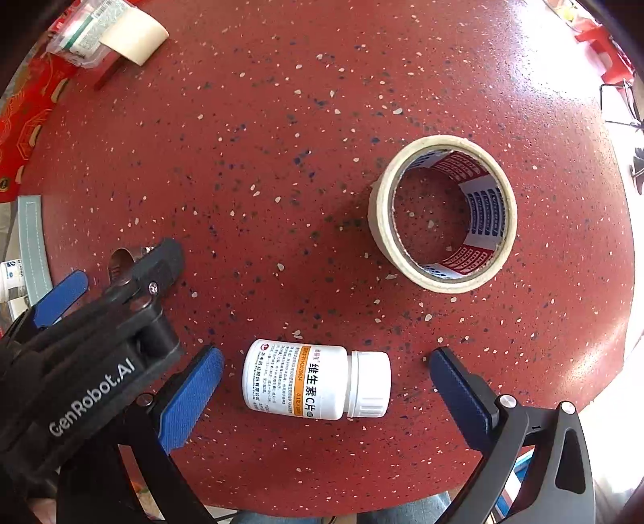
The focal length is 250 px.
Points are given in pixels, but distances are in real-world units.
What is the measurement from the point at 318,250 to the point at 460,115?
3.43 inches

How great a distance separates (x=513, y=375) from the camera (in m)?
0.099

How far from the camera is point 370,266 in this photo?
96mm

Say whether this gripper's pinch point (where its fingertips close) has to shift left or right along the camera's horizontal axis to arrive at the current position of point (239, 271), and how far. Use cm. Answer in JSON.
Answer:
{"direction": "left", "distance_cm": 3.7}

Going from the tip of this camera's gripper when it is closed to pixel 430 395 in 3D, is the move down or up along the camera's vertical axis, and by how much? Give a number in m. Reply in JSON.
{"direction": "down", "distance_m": 0.023}

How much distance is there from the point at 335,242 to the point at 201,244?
0.195ft

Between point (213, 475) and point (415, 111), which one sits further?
point (213, 475)

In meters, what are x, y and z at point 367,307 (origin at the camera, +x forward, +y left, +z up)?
(0.100, -0.017, -0.013)

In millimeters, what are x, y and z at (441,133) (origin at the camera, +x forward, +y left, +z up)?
(82, -48, 59)

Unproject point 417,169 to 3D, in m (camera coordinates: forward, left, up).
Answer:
(0.087, -0.037, 0.042)

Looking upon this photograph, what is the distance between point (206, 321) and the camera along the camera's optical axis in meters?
0.108

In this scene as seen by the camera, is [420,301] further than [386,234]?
Yes

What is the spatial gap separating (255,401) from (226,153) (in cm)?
10.3

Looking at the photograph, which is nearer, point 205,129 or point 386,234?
point 386,234

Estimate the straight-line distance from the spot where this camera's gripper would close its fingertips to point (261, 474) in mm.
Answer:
114

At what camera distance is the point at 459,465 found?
0.115 m

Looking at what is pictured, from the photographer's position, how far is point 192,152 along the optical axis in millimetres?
93

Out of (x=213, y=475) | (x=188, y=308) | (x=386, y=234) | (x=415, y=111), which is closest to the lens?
(x=386, y=234)

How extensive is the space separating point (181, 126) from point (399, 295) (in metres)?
0.129

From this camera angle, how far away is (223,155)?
0.304 ft

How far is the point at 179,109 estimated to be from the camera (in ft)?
0.293

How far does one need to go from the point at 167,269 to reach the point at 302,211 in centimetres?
6.4

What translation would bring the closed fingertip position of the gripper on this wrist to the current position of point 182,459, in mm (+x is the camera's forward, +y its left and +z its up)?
(10, 121, -118)

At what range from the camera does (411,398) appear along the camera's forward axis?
10.6cm

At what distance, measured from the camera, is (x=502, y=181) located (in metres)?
0.057

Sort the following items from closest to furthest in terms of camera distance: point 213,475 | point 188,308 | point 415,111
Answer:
point 415,111, point 188,308, point 213,475

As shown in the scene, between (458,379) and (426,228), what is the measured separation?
0.196 feet
